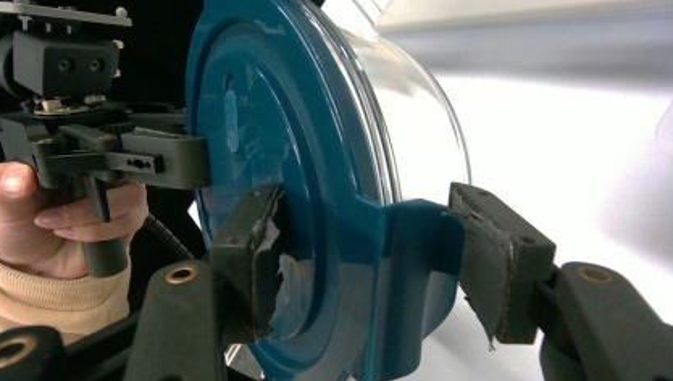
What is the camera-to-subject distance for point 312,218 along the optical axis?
0.09m

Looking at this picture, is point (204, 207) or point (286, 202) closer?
point (286, 202)

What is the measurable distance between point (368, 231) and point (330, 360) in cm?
4.7

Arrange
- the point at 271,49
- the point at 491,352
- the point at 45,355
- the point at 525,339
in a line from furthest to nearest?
the point at 491,352
the point at 271,49
the point at 525,339
the point at 45,355

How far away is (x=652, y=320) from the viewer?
5.4 cm

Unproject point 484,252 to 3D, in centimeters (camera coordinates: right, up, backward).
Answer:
(3.3, -1.4, -7.8)

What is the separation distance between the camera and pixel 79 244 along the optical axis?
0.742 ft

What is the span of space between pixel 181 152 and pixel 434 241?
0.12 meters

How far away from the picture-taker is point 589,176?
0.18 metres

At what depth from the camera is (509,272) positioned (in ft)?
0.23

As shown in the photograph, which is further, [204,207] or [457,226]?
[204,207]

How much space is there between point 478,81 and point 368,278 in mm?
227

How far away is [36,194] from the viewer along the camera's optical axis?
0.18 meters

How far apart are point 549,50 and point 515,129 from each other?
0.199ft

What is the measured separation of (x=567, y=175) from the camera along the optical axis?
19.0cm

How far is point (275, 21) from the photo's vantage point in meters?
0.09

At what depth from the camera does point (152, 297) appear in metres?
0.06

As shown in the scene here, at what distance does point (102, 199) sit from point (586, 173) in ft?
0.81

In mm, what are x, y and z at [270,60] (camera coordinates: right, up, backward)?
(-18, 35, -95)

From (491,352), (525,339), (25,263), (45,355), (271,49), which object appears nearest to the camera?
(45,355)

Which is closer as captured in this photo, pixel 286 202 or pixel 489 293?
pixel 489 293

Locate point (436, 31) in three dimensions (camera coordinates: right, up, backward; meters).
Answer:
(0.090, 0.142, -0.313)

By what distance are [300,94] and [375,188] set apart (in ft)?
0.10
